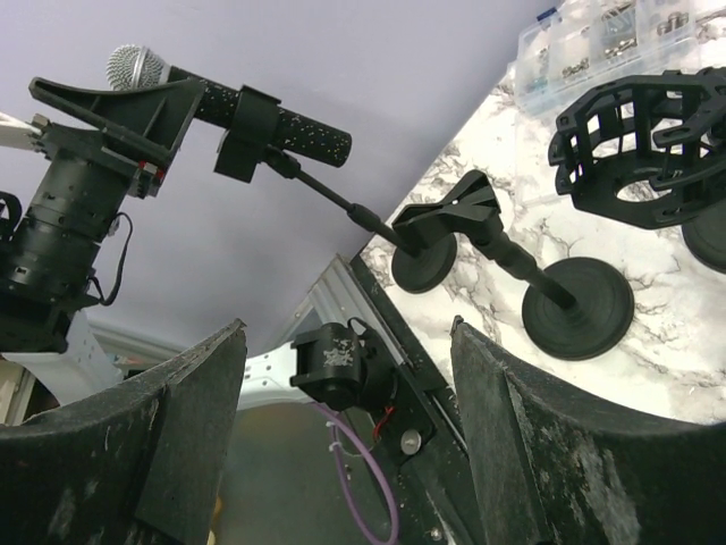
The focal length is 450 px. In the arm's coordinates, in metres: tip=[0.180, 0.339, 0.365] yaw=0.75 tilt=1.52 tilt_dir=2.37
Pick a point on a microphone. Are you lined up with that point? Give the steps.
Microphone: pixel (134, 67)
Spot straight below the gripper: (658, 483)
Error right in the image ≈ -0.183 m
Error up in the image ≈ 0.295 m
Image right, in the arm's axes = (cos(yaw), sin(yaw)) = (cos(0.75), sin(0.75)) = (0.732, 0.682)
Image up, in the arm's axes = (-sin(yaw), cos(yaw)) = (-0.682, 0.732)
Move = error right × image right + error up × image up = -0.183 × (0.732, 0.682) + 0.295 × (-0.682, 0.732) = (-0.335, 0.091) m
Goal = tip + move = (0.180, 0.339) + (-0.335, 0.091) = (-0.155, 0.430) m
Length of the move = √((-0.335)² + 0.091²) = 0.347 m
Lined up (within 0.02 m)? 0.347 ≥ 0.02, so no
